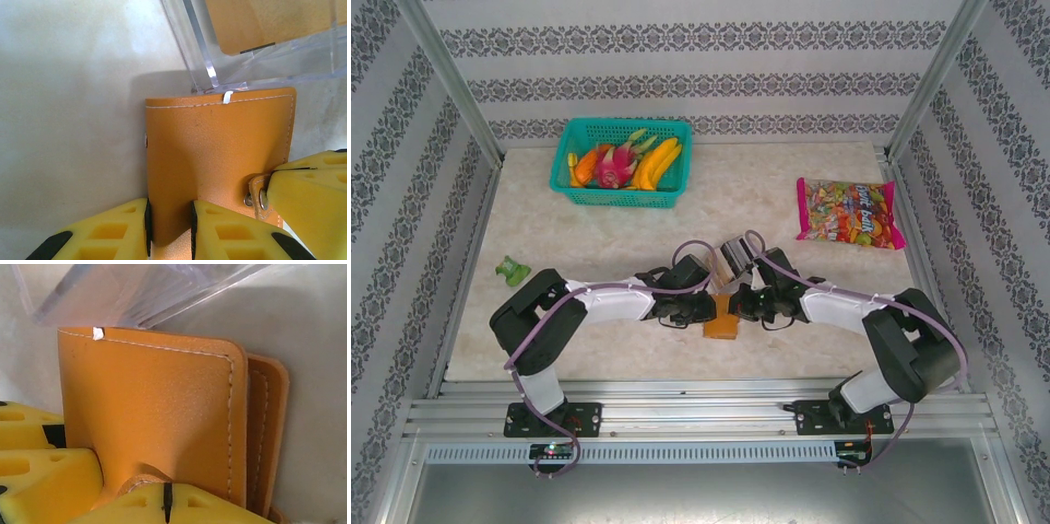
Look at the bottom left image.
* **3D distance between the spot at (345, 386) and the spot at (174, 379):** 39 millimetres
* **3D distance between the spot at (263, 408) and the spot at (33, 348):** 109 millimetres
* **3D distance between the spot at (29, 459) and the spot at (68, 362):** 32 millimetres
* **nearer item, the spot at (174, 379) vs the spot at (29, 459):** the spot at (174, 379)
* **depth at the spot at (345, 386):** 79 millimetres
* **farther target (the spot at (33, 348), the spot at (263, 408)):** the spot at (33, 348)
